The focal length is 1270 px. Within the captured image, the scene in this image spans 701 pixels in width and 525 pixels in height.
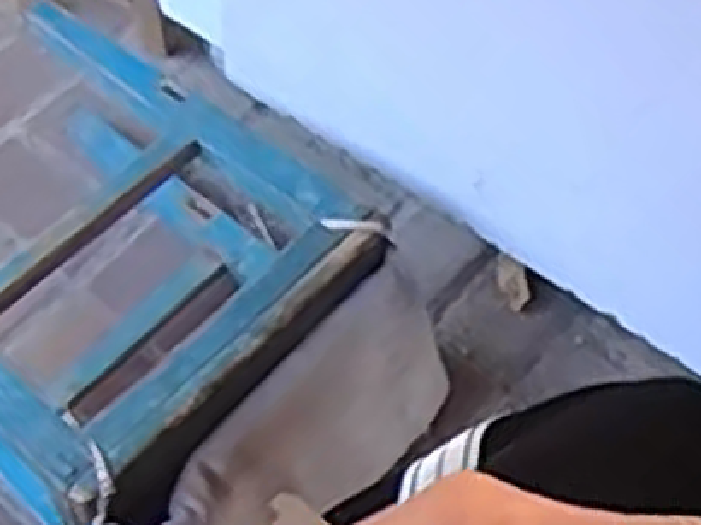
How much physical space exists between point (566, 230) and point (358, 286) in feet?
0.558

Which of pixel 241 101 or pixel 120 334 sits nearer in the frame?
pixel 120 334

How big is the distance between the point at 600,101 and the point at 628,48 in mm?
49

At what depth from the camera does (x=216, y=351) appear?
96.0cm

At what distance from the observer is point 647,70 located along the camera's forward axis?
3.047ft

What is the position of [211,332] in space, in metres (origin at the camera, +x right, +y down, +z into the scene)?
(-0.106, 0.053, 0.966)

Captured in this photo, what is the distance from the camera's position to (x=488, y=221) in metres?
1.094

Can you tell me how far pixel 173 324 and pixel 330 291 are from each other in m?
0.270

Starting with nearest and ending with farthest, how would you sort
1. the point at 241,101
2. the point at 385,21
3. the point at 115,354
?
the point at 385,21 → the point at 115,354 → the point at 241,101

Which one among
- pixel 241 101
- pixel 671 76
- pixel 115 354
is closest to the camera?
pixel 671 76

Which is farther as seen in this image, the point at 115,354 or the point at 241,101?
the point at 241,101

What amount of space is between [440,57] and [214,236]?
343 mm

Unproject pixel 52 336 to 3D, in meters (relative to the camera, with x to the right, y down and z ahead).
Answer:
(-0.302, 0.074, 1.268)

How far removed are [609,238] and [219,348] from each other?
1.027 feet

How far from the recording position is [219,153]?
3.649 ft

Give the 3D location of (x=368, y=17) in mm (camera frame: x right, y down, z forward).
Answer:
(14, -201, 1067)

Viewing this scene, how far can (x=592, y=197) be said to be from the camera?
39.48 inches

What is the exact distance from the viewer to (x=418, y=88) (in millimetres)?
1083

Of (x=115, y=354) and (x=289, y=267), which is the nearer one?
(x=289, y=267)

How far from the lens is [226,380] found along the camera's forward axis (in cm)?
96.7

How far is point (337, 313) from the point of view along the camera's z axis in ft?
3.374

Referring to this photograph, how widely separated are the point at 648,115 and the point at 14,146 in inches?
29.01

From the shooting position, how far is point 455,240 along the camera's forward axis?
1.302m
